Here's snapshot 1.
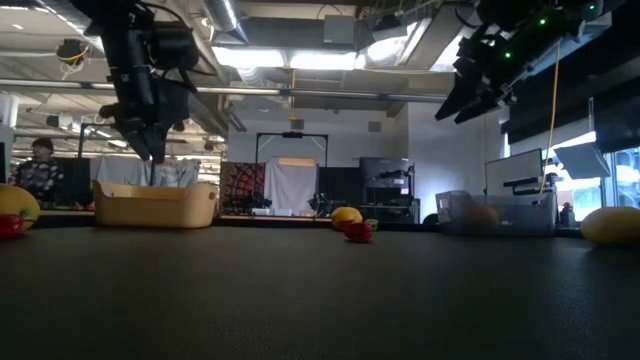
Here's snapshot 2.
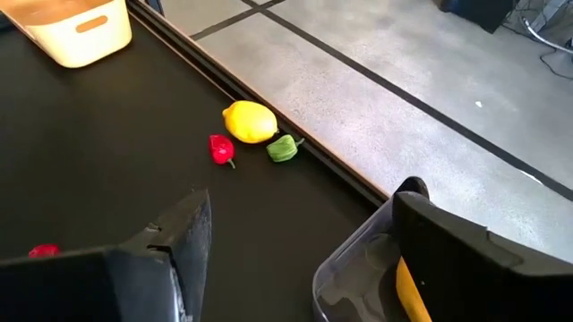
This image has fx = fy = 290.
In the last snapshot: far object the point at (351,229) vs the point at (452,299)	the point at (351,229)
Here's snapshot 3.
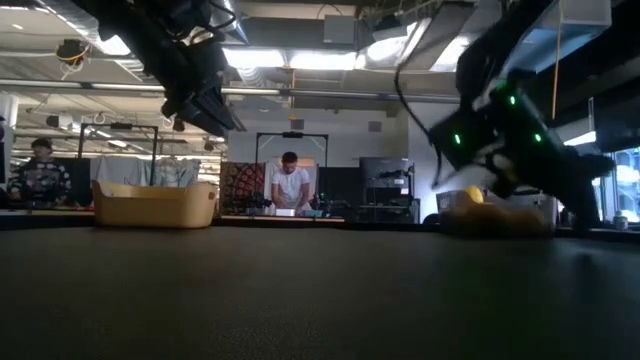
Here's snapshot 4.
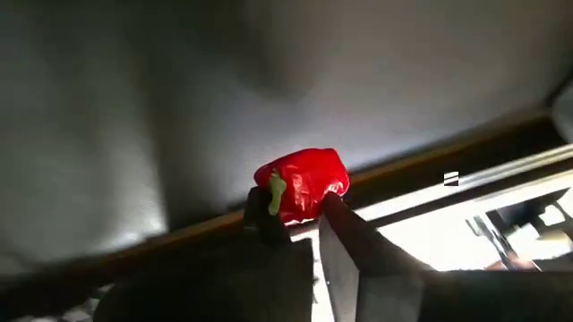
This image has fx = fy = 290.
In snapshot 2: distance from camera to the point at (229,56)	181.7 cm
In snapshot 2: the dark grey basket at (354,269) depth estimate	29.9 cm
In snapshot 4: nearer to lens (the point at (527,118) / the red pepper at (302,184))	the red pepper at (302,184)
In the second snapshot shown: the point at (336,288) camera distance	28.7 cm
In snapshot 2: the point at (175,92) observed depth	43.2 cm
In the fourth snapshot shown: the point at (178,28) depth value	7.4 cm
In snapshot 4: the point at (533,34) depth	10.8 cm
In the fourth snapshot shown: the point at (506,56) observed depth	11.5 cm
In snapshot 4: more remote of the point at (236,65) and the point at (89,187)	the point at (89,187)
